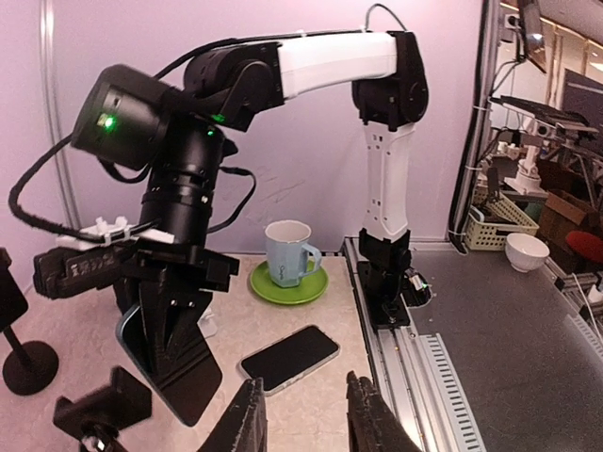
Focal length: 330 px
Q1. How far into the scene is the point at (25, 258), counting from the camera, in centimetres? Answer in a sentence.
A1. The point at (25, 258) sits 57.6 centimetres from the camera.

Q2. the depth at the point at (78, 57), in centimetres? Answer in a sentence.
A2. The camera sees the point at (78, 57) at a depth of 59.0 centimetres.

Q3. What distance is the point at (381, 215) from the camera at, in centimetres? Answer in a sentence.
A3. The estimated depth of the point at (381, 215) from the camera is 50.1 centimetres.

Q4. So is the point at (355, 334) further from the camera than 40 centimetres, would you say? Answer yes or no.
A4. yes

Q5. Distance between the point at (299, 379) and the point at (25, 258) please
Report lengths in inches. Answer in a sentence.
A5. The point at (299, 379) and the point at (25, 258) sit about 25.9 inches from each other.

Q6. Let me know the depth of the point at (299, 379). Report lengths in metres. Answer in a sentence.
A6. The range from the camera to the point at (299, 379) is 0.448 metres.

